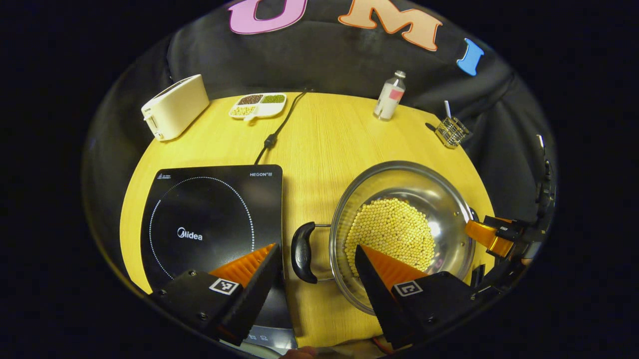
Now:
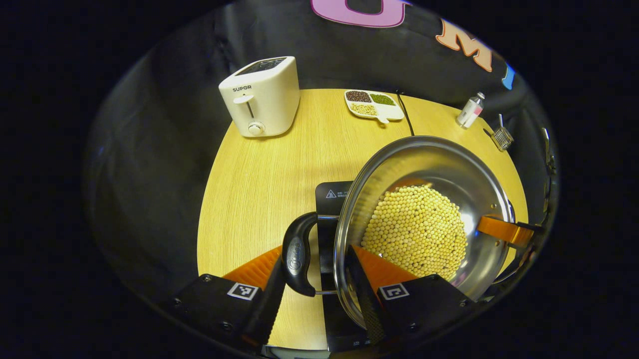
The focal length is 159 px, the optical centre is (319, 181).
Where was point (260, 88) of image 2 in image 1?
[155, 108]
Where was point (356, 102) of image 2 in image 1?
[241, 106]
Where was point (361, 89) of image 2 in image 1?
[267, 92]
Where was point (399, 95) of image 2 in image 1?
[305, 93]
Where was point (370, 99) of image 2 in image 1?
[259, 101]
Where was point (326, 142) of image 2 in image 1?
[196, 142]
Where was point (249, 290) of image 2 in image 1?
on the gripper
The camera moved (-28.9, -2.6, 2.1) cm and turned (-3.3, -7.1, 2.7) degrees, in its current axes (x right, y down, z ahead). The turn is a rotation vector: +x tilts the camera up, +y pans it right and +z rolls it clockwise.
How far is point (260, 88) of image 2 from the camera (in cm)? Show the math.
Match in image 1: (155, 108)
Lens distortion: too large to triangulate
Depth by eye: about 19.4 cm
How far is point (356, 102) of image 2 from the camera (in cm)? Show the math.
Match in image 1: (241, 106)
Lens distortion: too large to triangulate
Depth by eye: about 36.8 cm
